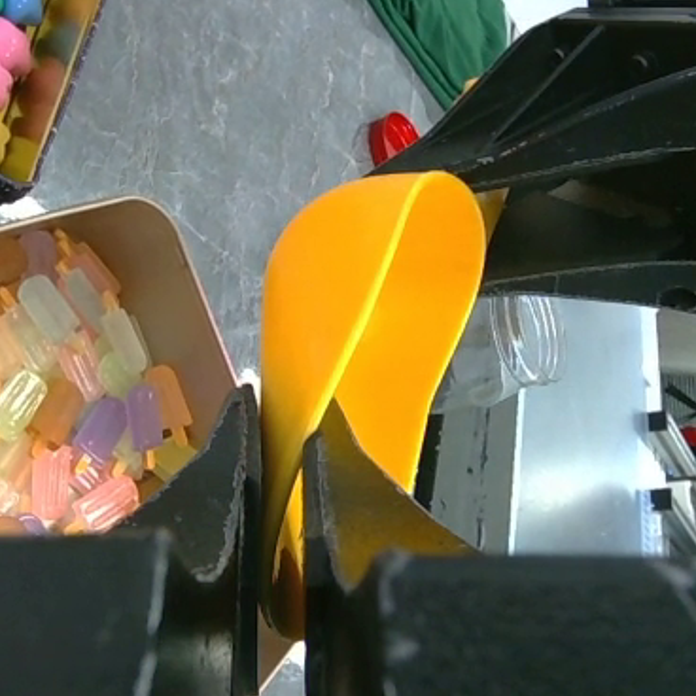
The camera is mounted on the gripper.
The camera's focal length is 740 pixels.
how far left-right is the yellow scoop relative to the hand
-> 1.6 cm right
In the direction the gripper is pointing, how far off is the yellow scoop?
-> 1.2 cm
